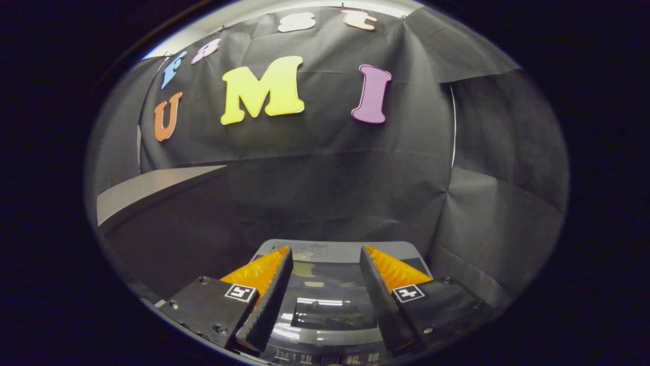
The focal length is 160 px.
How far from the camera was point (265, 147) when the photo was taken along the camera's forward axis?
48.8 cm

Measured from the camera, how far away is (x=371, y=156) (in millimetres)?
518

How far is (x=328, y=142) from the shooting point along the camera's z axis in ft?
1.628

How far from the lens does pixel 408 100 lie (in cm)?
43.7

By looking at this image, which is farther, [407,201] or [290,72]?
[407,201]

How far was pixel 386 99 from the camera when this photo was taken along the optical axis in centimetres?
44.5

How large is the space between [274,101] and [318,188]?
358 millimetres

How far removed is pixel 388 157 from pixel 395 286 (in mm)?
505

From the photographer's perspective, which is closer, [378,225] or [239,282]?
[239,282]

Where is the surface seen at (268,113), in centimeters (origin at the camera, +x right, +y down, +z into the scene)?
(-19.2, -25.6, 44.0)

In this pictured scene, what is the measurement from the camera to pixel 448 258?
0.461m

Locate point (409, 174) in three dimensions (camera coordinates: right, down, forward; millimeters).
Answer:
(274, -42, 519)

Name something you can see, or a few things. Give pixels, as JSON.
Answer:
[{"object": "control panel", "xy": [325, 357]}, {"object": "washing machine", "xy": [330, 251]}]

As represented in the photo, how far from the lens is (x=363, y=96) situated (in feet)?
1.430

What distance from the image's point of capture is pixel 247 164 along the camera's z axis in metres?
0.506

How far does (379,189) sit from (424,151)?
8.86 inches

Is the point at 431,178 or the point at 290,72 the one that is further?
the point at 431,178

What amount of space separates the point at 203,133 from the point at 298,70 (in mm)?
437
